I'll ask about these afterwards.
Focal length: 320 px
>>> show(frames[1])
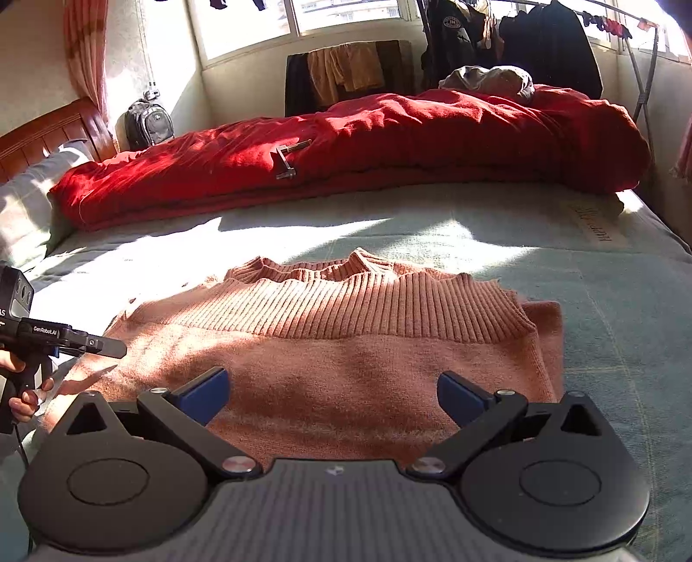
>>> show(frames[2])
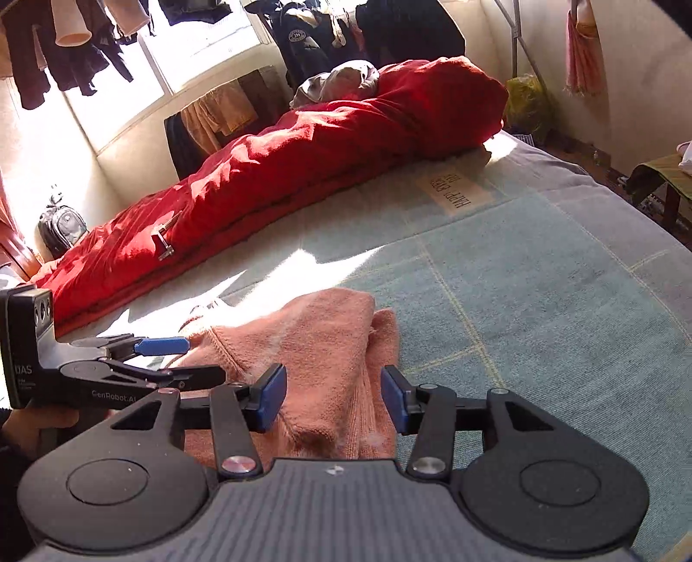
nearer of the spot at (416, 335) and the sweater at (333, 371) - The sweater at (333, 371).
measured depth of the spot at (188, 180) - 821 mm.
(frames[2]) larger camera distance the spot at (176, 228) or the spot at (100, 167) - The spot at (100, 167).
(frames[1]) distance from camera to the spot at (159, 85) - 1538 mm.
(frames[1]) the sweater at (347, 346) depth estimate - 241 mm.
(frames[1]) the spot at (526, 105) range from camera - 558 mm.
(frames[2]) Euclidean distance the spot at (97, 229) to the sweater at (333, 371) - 1123 mm.
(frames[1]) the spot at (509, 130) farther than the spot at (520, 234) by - 69 mm.
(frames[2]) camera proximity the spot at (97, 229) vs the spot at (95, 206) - The spot at (97, 229).
